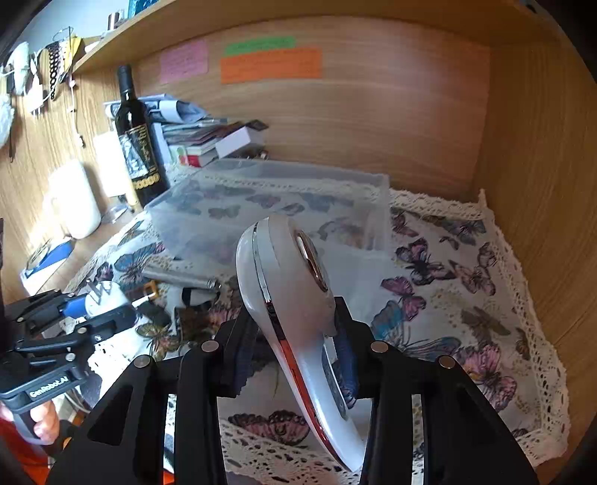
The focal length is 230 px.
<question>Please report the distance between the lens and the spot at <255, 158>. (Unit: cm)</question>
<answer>Roughly 40 cm.</answer>
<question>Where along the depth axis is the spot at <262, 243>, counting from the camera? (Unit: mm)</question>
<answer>Roughly 103 mm.</answer>
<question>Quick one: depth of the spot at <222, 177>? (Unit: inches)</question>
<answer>Roughly 15 in.</answer>
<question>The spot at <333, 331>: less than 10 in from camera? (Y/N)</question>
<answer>Y.</answer>
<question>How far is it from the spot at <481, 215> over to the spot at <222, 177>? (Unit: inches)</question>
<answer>Roughly 18 in.</answer>
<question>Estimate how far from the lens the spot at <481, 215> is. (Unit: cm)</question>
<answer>Roughly 28 cm.</answer>
